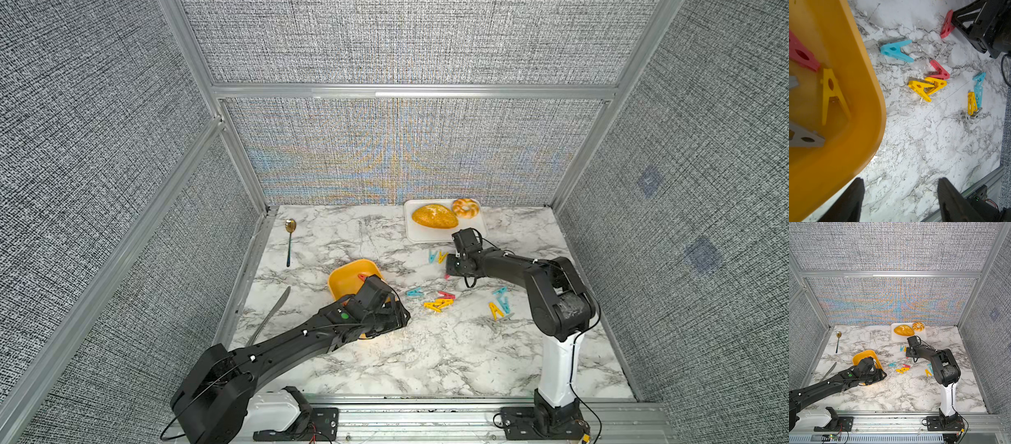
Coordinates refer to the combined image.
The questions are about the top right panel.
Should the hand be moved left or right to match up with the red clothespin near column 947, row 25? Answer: right
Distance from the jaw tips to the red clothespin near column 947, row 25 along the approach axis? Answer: 21.5 cm
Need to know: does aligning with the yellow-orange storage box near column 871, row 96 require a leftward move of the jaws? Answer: yep
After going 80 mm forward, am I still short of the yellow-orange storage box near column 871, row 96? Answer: nope
